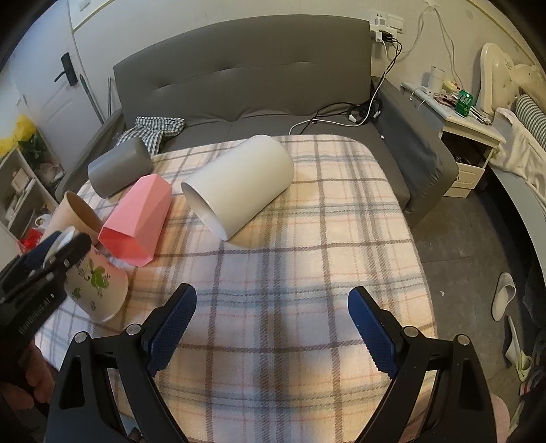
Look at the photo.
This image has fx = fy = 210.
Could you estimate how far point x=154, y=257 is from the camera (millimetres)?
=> Roughly 205 millimetres
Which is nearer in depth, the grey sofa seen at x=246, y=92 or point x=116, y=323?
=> Point x=116, y=323
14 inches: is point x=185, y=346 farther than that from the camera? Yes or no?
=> No
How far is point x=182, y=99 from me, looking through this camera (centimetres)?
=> Roughly 72.0 centimetres
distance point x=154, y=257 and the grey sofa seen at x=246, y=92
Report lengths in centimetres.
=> Roughly 76.4 centimetres
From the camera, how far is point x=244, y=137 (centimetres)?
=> Roughly 69.4 centimetres
